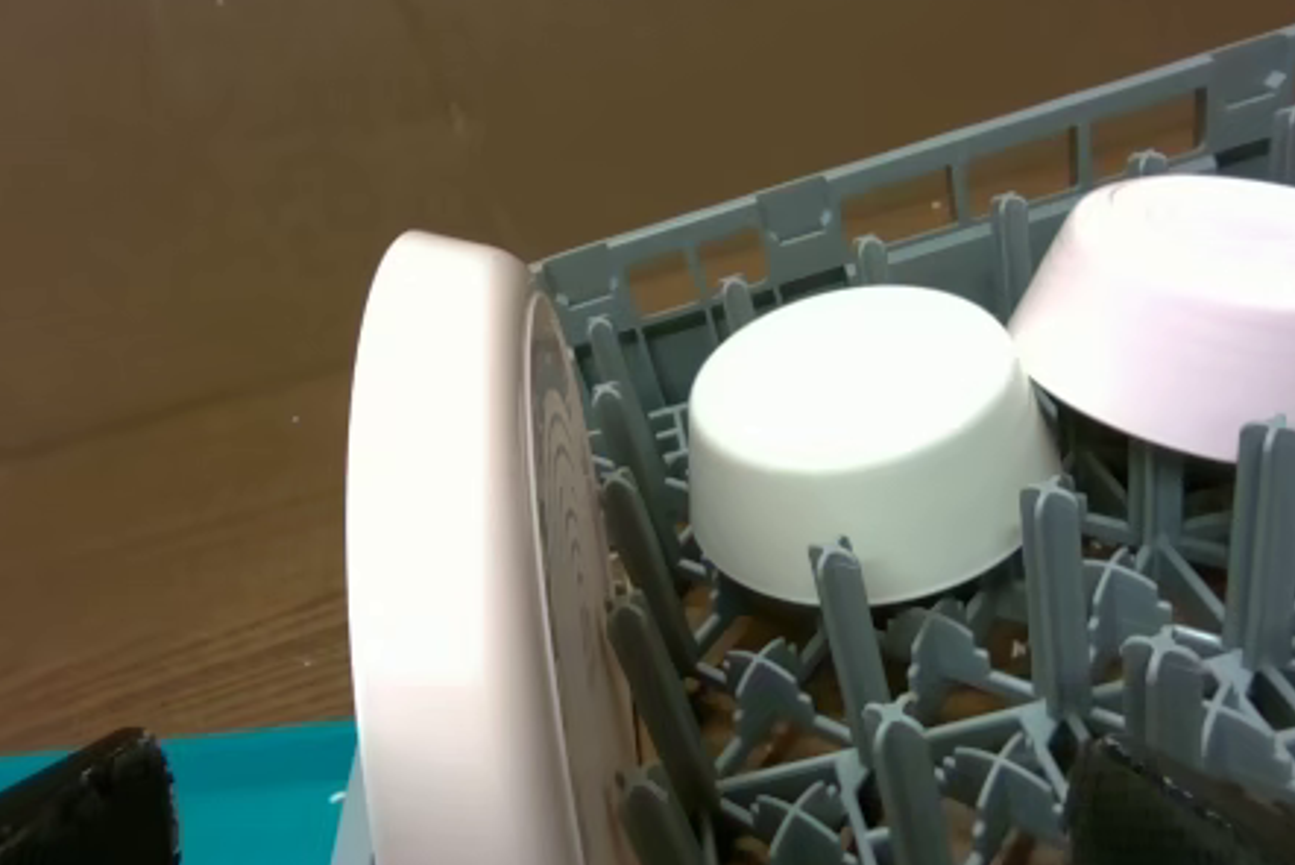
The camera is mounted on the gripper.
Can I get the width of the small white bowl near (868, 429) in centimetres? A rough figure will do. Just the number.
10

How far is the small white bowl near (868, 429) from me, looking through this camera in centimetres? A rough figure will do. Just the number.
26

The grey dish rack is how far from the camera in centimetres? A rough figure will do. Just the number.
25

